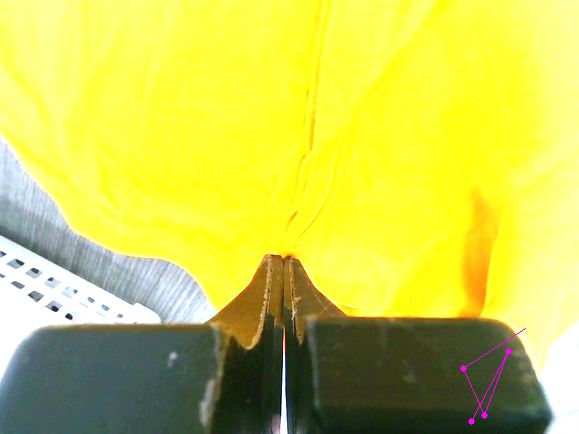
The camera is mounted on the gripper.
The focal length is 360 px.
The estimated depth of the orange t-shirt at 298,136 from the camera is 14.0 cm.
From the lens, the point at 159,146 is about 15.4 cm away.
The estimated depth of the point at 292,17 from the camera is 12.0 cm.
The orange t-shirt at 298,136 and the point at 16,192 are 16.2 cm apart.
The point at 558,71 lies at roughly 9.9 cm from the camera.
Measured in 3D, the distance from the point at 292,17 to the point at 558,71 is 8.2 cm.
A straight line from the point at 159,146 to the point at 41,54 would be 5.8 cm long.
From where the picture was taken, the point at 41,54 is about 14.3 cm away.
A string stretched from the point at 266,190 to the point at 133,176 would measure 6.3 cm.
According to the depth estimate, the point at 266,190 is 15.3 cm from the camera.
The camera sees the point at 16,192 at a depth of 19.2 cm.
